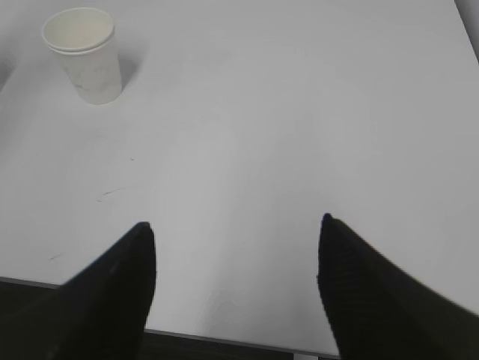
**Question:** Lateral offset direction of the cup relative to the TCP: left or right? Return JSON.
**Answer:** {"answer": "left"}

**Question:** Along the line the hand is pointing, how far ahead of the fingertips does the cup lie in inches? Return JSON.
**Answer:** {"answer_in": 13.4}

